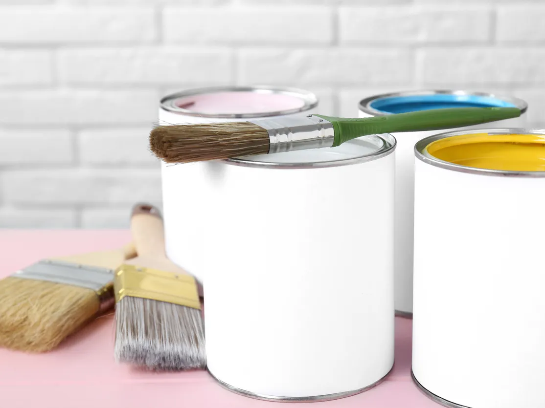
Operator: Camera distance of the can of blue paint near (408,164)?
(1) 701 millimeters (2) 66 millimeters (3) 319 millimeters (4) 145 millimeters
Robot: 1
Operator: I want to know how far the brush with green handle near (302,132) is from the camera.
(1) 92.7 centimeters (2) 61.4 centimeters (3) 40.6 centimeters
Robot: 2
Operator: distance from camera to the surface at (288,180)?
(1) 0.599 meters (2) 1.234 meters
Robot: 1
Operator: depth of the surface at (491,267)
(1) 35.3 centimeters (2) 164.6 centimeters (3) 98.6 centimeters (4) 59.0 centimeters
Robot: 4
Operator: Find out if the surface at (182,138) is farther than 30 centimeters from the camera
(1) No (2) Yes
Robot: 2
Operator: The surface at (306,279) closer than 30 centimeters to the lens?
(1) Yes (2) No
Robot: 2
